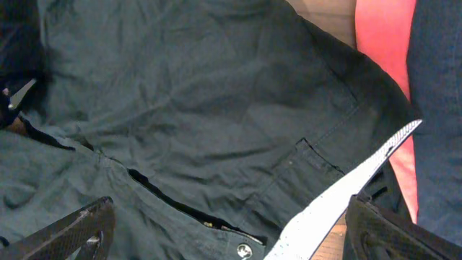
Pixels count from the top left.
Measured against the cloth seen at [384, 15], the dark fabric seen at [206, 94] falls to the left in the image.
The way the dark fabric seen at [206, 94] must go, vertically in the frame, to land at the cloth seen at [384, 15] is up.
